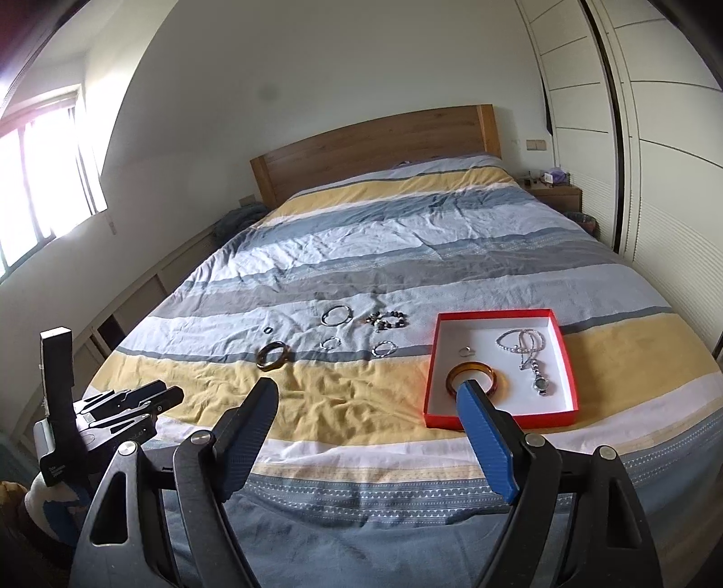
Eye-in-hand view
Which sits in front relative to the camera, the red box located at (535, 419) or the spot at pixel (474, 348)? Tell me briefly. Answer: The red box located at (535, 419).
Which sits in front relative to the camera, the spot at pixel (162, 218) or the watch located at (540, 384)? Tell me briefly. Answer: The watch located at (540, 384).
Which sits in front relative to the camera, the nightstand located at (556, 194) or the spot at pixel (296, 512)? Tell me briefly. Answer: The spot at pixel (296, 512).
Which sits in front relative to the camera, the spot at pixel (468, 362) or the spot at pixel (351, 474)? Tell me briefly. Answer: The spot at pixel (351, 474).
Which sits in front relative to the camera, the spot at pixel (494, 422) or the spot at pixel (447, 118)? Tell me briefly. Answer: The spot at pixel (494, 422).
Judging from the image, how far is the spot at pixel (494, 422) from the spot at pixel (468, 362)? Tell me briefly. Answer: It's about 13.3 inches.
